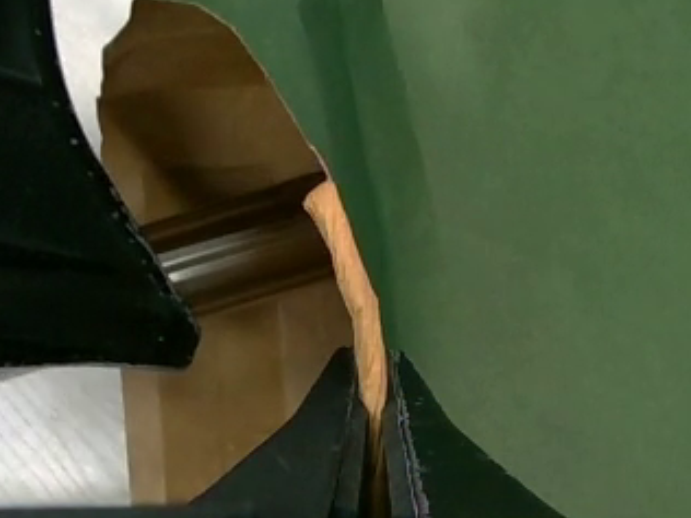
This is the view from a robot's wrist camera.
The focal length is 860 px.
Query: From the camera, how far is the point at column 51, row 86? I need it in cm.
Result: 17.1 cm
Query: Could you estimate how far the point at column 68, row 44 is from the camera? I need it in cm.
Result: 32.5 cm
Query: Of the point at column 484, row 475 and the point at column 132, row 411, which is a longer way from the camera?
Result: The point at column 132, row 411
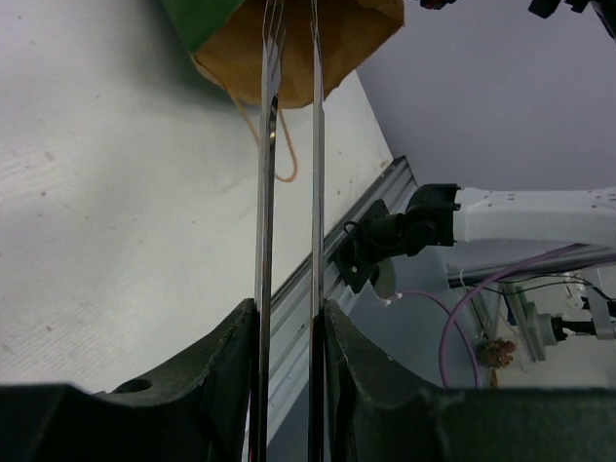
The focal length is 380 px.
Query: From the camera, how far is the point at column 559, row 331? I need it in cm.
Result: 135.2 cm
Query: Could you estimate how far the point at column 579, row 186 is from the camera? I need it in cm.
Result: 70.0 cm
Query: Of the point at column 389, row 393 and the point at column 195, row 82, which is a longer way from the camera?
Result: The point at column 195, row 82
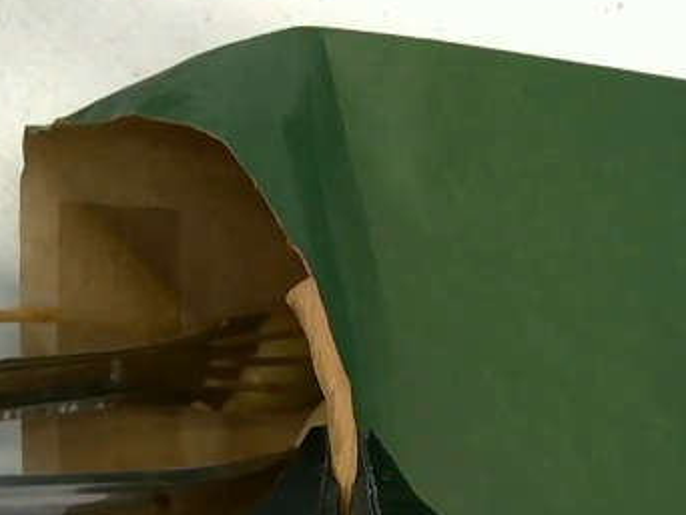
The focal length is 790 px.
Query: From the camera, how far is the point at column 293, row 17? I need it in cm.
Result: 35.8 cm
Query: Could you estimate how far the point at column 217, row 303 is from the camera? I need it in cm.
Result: 28.7 cm
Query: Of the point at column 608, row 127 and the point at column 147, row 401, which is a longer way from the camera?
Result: The point at column 608, row 127
